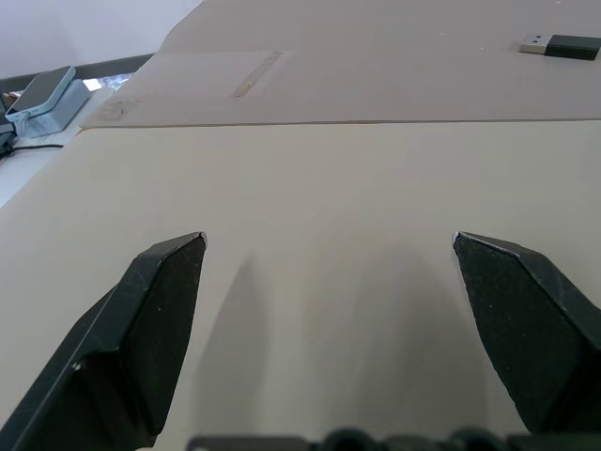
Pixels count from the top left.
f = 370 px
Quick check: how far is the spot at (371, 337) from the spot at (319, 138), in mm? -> 105 millimeters
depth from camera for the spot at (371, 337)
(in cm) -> 10.4 centimeters
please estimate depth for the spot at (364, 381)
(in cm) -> 9.7 centimeters
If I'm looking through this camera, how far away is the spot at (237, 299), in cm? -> 12.3 centimeters
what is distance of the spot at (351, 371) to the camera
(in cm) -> 10.0 centimeters
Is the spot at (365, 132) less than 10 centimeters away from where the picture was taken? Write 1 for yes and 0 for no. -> 0
